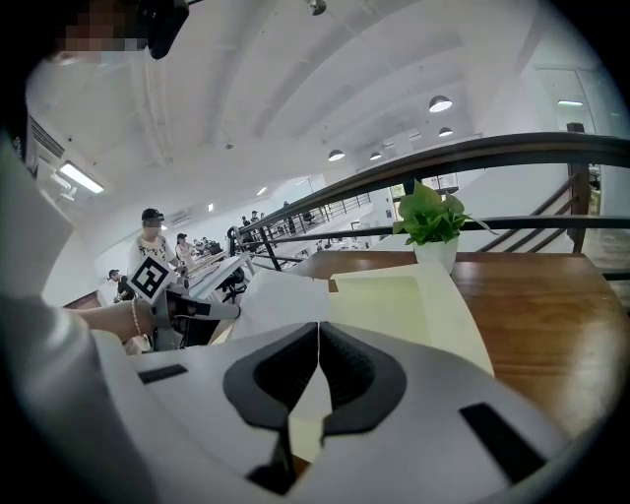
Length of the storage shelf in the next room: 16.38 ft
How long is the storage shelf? 16.38 ft
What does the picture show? A fisheye view past black gripper fingers shows a wooden table with a potted plant and a pale yellow object, beside a railing in a large white room with people in the background.
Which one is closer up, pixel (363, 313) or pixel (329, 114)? Pixel (363, 313).
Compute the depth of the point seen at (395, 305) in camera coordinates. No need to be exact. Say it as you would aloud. Two hundred fifty-eight millimetres.
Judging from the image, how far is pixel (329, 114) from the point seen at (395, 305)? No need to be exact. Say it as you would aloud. Four thousand seven hundred seventy-three millimetres.
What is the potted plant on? The potted plant is on the wooden table.
